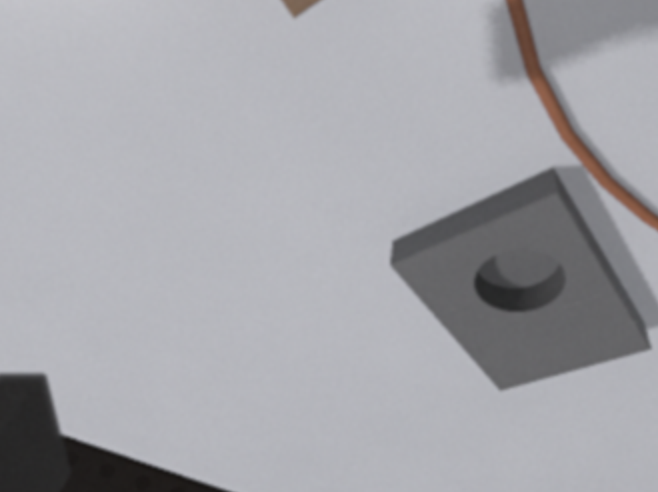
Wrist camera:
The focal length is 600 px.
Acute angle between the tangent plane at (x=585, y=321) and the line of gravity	90 deg
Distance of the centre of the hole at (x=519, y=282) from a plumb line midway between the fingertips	0.068 m
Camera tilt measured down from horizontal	48 deg
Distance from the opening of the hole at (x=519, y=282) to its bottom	0.012 m
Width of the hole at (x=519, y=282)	0.029 m
